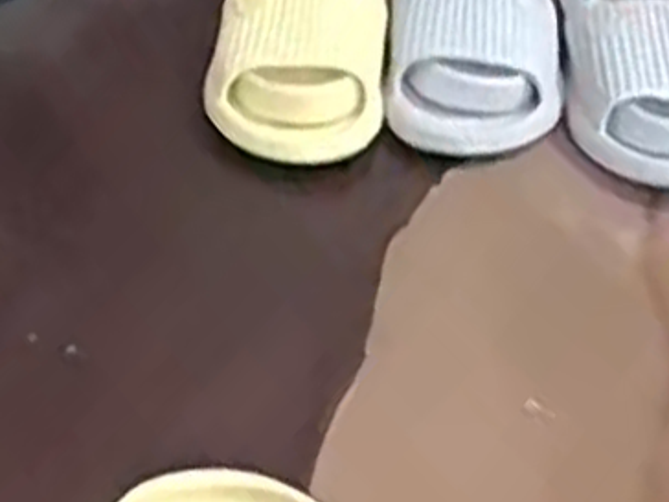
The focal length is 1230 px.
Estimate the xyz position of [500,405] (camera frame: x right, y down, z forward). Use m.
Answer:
(0.076, 0.071, 0.561)

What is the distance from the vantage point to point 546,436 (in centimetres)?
54.9

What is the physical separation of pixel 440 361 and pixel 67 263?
7.94 inches

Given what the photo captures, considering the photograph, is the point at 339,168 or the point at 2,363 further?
the point at 339,168

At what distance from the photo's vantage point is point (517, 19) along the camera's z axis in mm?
807

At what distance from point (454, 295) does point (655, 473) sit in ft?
0.468

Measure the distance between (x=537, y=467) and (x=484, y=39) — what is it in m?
0.344

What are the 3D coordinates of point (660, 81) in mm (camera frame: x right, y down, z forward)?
(200, -103, 749)

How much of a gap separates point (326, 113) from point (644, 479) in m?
0.297

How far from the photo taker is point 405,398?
0.558 metres

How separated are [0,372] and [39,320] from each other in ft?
0.106

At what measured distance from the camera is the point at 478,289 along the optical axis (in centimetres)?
63.5

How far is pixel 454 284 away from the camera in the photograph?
636mm

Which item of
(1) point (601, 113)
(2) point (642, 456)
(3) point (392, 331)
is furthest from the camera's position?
(1) point (601, 113)

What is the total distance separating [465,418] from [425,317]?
2.85 inches

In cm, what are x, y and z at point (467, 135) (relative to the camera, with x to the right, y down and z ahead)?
(8.2, -7.1, 75.5)

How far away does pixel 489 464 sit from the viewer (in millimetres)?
534

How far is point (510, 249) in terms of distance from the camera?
671mm

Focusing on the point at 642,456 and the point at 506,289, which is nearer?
the point at 642,456

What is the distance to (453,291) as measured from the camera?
24.85 inches

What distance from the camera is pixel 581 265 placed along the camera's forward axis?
26.18 inches

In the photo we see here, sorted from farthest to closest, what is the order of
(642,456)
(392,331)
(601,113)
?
(601,113) > (392,331) > (642,456)
